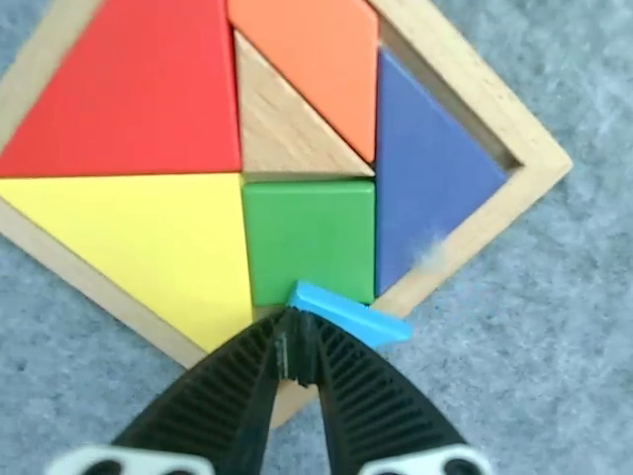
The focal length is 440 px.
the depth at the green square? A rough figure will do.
Roughly 12 cm.
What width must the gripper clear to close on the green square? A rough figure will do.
Roughly 3 cm.
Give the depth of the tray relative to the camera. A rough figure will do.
Roughly 10 cm.
